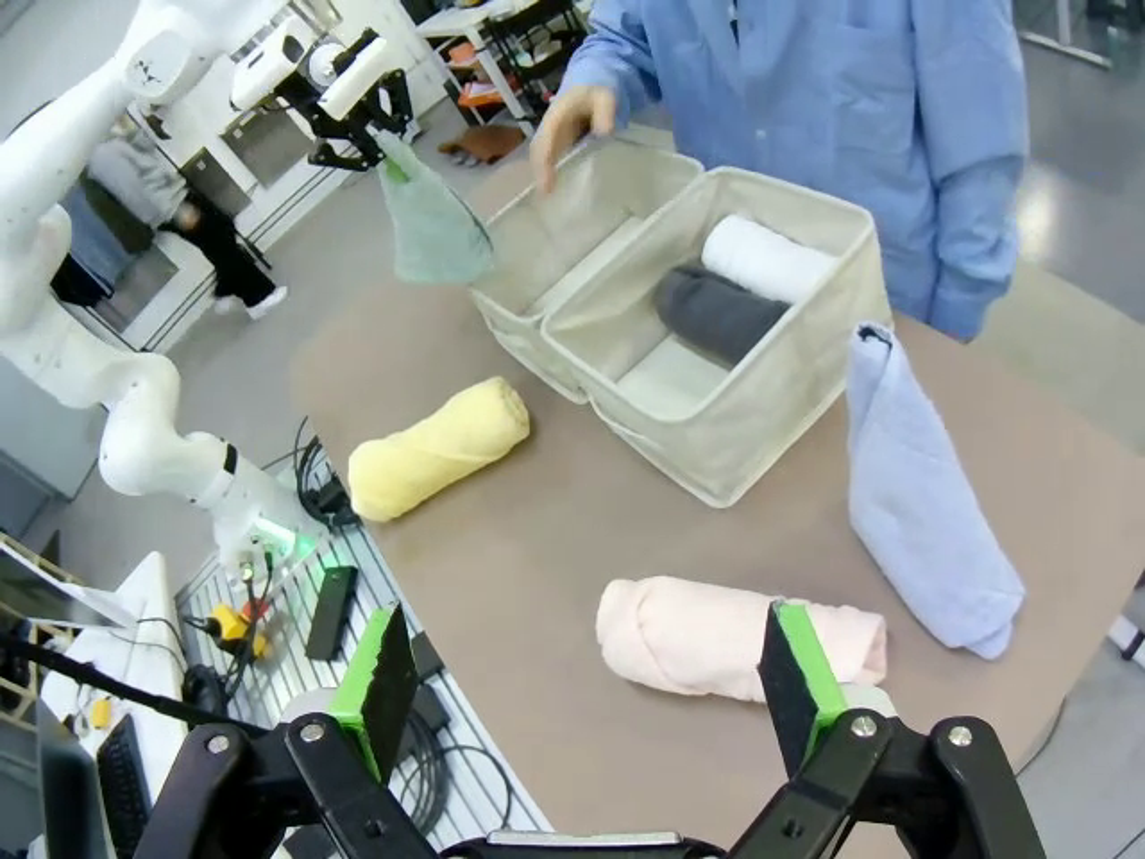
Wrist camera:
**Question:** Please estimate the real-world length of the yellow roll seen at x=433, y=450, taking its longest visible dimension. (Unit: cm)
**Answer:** It's about 23.0 centimeters long.

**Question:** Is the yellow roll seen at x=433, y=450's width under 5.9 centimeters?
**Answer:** No

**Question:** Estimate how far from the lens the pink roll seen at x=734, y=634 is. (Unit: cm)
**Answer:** Roughly 45.1 centimeters.

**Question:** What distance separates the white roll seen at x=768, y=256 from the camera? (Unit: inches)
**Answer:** About 24.0 inches.

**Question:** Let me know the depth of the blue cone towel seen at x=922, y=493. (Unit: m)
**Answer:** Around 0.413 meters.

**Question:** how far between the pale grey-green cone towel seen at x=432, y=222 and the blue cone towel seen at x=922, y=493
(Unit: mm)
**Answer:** Looks like 536 millimeters.

